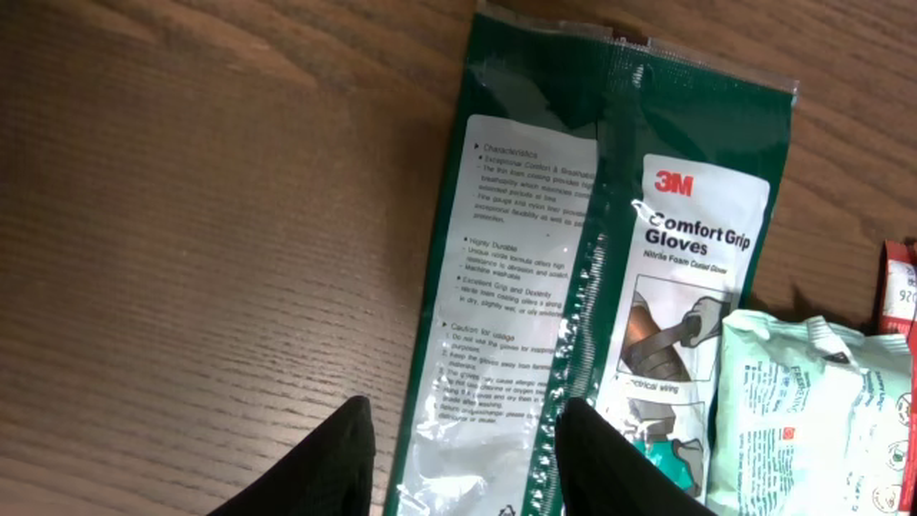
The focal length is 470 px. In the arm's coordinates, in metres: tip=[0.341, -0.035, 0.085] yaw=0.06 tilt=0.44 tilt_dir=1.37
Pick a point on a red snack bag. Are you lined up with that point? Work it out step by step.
Red snack bag: pixel (896, 274)
Spot straight below the gripper: (432, 338)
Gap right in the picture ≈ 0.202 m
Gap up in the picture ≈ 0.024 m
Picture right, in the arm's axes = (cos(yaw), sin(yaw)) = (cos(0.06), sin(0.06)) = (0.998, 0.060)
Picture up, in the arm's axes = (-sin(yaw), cos(yaw)) = (-0.060, 0.998)
Move = gap right × picture right + gap up × picture up = 0.202 × (0.998, 0.060) + 0.024 × (-0.060, 0.998) = (0.200, 0.036) m
Target = tip + move = (0.341, -0.035) + (0.200, 0.036) = (0.541, 0.001) m
Length of the move = √(0.200² + 0.036²) = 0.203 m
Lined up (within 0.02 m)? 0.203 ≥ 0.02, so no
